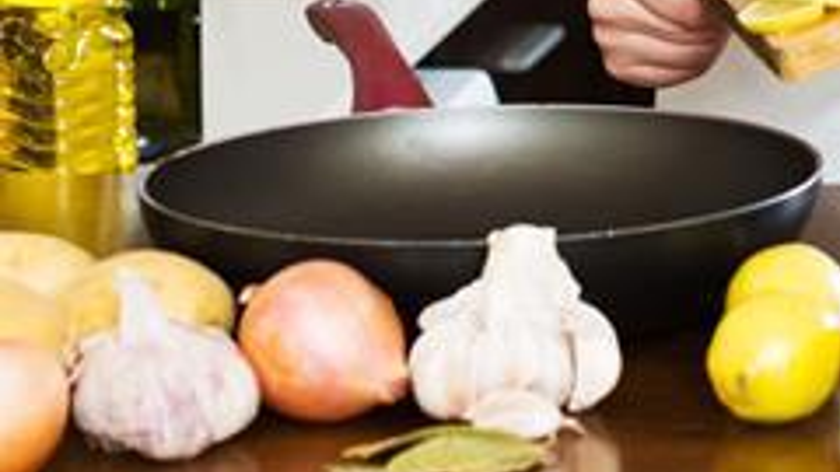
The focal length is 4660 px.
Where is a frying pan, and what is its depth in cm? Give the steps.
Location: (477, 183)
Endpoints: (148, 176), (813, 204)
Apparent size = √((813 − 148)² + (204 − 176)²) = 666 px
Real size ≈ 28.3 cm
Distance from the camera = focal length × real size ÷ apparent size = 4660 × 28.3 ÷ 666 = 198.0 cm
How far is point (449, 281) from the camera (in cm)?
181.6
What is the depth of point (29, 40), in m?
2.125
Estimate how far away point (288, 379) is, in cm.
177.5
